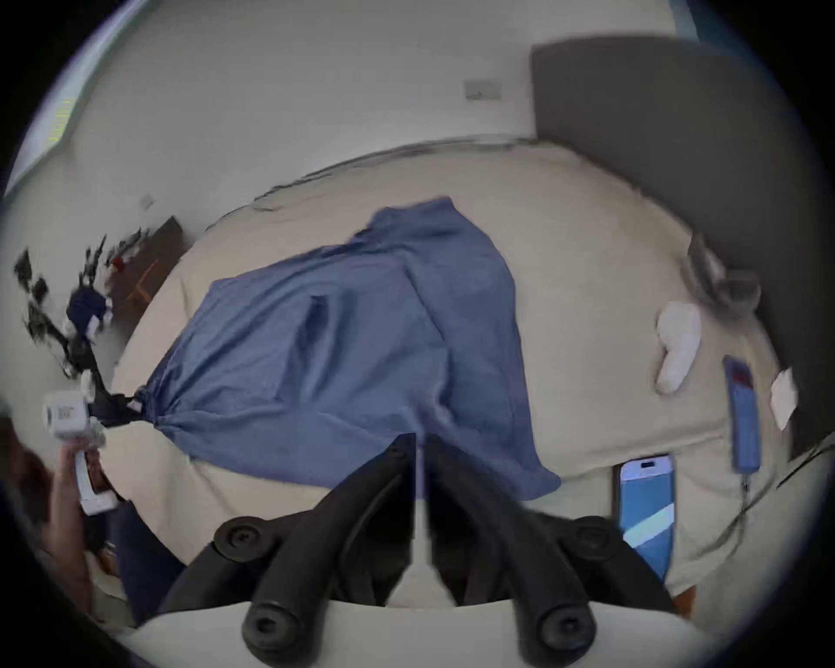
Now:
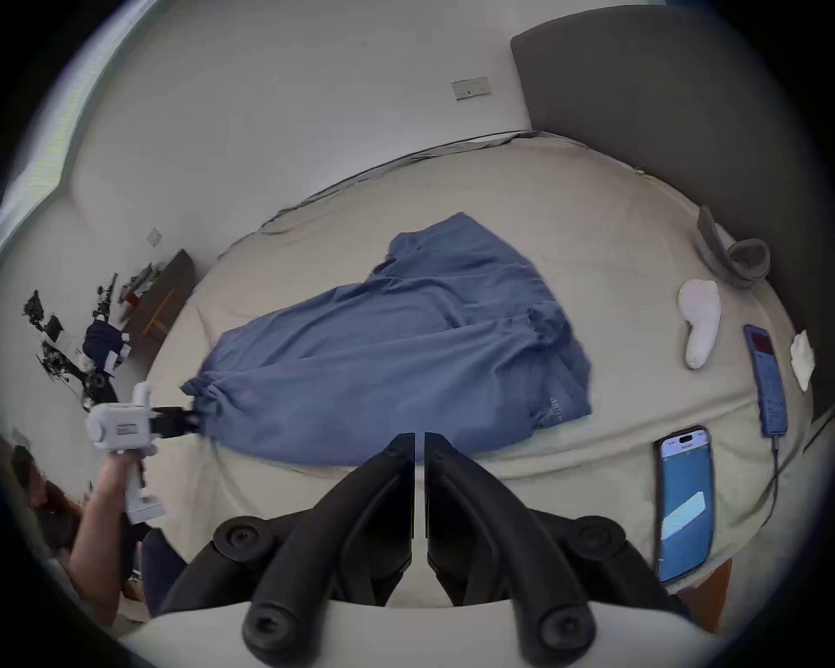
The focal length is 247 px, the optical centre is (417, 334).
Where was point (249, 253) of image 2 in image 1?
[237, 227]
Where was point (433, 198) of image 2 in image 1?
[425, 193]
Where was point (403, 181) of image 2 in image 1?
[399, 172]
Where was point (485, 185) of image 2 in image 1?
[479, 187]
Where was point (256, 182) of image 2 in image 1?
[254, 156]
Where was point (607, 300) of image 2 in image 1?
[583, 317]
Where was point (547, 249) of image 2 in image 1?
[530, 258]
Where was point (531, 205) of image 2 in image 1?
[522, 212]
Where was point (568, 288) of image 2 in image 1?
[545, 300]
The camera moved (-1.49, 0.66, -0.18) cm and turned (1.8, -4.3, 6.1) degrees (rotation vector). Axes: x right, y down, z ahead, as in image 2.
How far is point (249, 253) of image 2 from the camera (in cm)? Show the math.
In image 1: (237, 227)
Lens distortion: too large to triangulate
Estimated depth ≈ 90.0 cm
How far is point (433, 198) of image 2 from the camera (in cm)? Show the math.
In image 1: (425, 193)
Lens distortion: too large to triangulate
Estimated depth ≈ 55.7 cm
